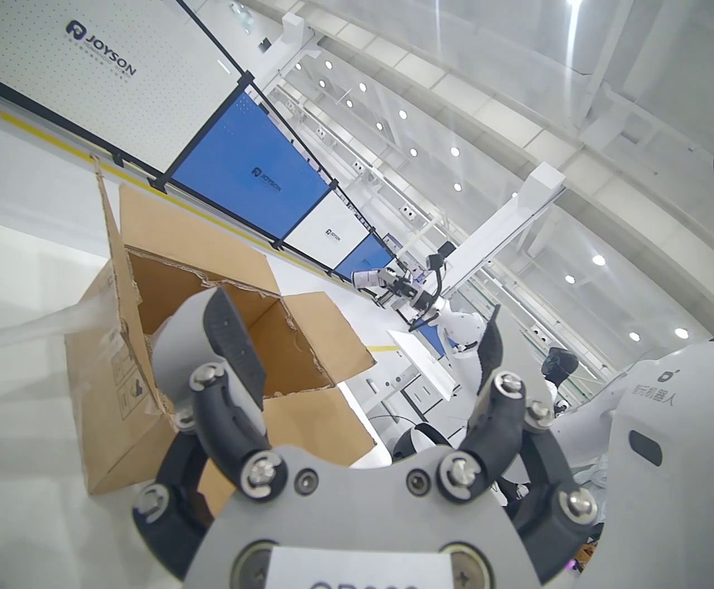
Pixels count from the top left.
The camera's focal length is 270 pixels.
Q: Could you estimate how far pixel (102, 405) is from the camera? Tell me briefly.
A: Pixel (102, 405) lies at roughly 0.27 m from the camera.
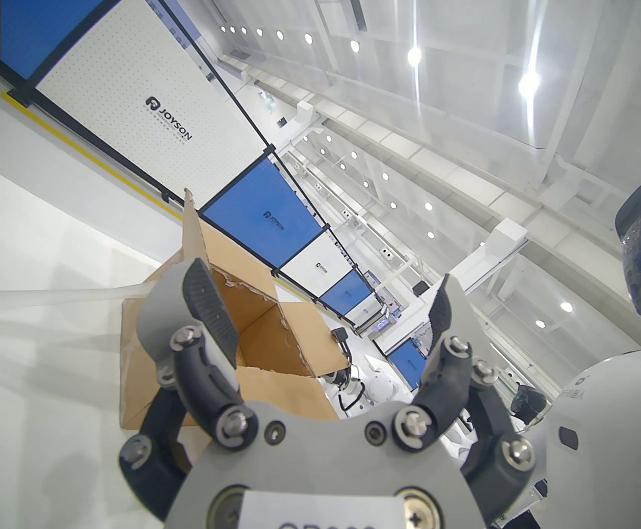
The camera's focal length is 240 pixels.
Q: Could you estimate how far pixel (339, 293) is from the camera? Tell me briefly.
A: Pixel (339, 293) lies at roughly 5.11 m from the camera.
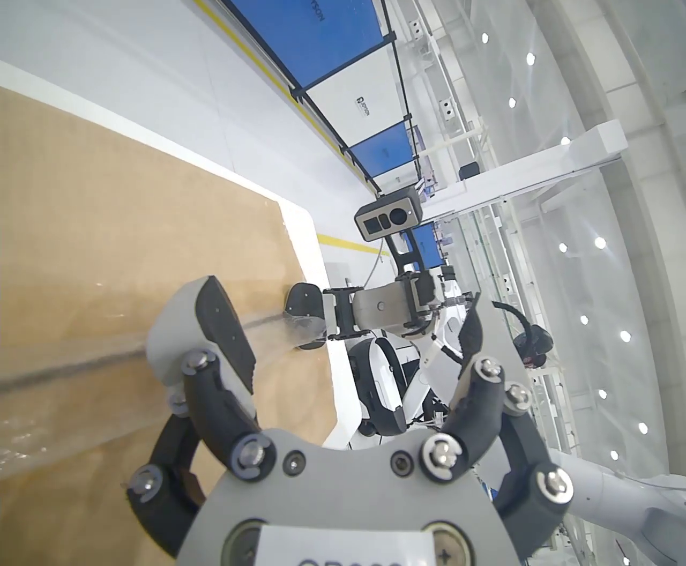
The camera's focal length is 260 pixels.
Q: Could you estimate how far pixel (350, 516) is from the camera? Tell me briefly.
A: Pixel (350, 516) lies at roughly 0.05 m from the camera.
